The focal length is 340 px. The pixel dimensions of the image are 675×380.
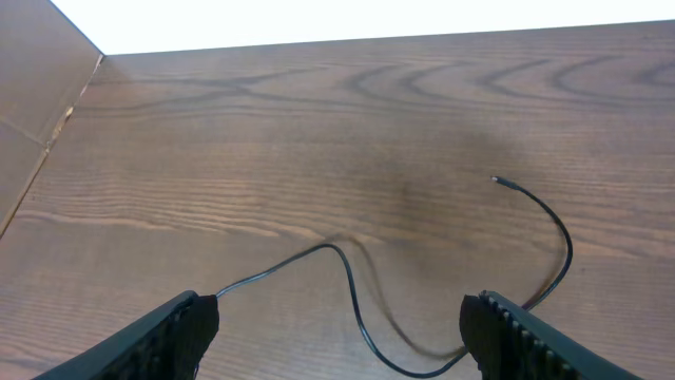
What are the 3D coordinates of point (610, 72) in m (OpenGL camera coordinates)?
(0.369, 0.161, -0.463)

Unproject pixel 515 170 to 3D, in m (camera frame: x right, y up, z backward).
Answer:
(0.219, 0.025, -0.427)

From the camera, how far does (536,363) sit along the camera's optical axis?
6.7 cm

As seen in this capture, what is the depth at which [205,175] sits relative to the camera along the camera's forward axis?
19.96 inches

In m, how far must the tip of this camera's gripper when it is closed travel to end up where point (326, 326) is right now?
0.316

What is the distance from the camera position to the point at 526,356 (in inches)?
2.77

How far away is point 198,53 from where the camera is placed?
24.77 inches

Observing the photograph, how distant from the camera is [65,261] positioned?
48.3cm

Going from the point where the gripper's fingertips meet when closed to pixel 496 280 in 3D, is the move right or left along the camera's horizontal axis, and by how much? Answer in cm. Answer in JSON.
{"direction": "right", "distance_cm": 17.3}

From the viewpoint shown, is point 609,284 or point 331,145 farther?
point 331,145

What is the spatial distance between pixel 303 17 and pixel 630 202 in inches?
20.30

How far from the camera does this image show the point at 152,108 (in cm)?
58.8

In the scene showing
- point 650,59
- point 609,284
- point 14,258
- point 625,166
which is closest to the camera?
point 609,284

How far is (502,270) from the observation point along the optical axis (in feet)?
1.247

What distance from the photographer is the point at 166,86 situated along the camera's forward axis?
0.606 meters

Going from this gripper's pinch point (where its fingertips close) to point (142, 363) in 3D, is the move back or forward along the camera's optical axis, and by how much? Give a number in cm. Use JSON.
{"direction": "back", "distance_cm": 2.8}

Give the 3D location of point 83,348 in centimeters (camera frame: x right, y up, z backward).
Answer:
(-32.1, -19.8, -42.4)

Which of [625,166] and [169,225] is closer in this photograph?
[625,166]

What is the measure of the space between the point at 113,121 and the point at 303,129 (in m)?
0.350

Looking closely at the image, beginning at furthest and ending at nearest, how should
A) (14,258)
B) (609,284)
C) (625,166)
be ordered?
(14,258), (625,166), (609,284)

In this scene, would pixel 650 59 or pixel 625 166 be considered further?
pixel 650 59

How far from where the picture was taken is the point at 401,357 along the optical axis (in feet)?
1.182

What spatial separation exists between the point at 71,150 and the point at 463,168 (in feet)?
2.082

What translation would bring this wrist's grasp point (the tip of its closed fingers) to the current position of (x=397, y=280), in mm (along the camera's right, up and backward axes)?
(67, -70, -300)

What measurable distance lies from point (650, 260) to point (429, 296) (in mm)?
234

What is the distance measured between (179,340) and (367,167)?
396mm

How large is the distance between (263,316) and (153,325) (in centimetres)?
35.7
